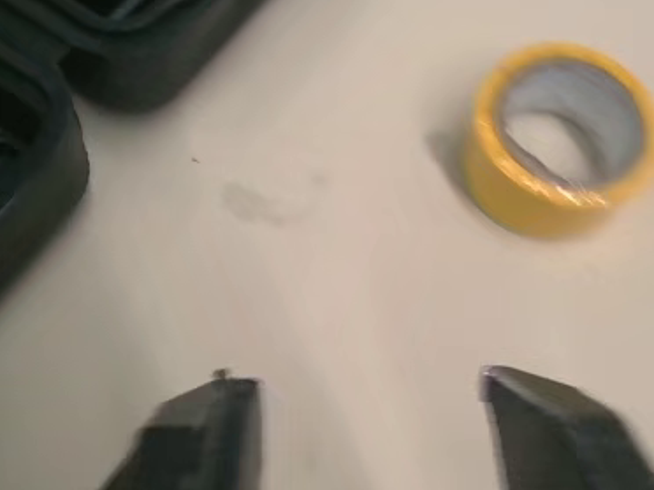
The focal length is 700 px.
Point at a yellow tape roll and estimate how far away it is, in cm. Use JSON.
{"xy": [563, 134], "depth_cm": 17.8}
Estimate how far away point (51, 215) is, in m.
0.149
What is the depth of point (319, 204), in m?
0.172
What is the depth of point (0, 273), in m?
0.145
